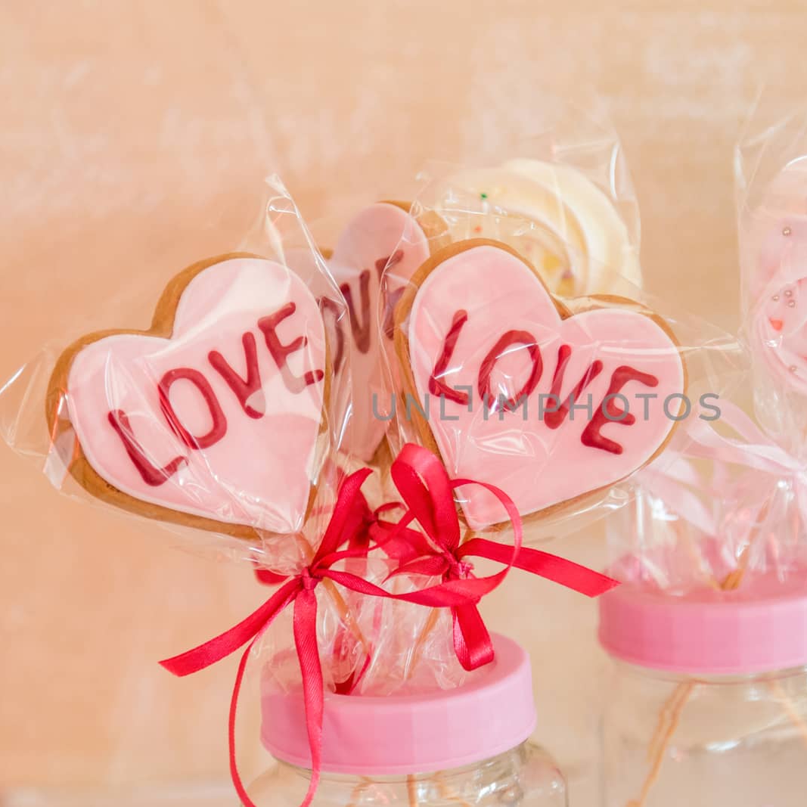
The camera is separated from point 243,161 by 21 inches.
The camera is separated from the pink iced cookie at 532,380 by 16 inches.
The camera is separated from point 70,42 by 20 inches.
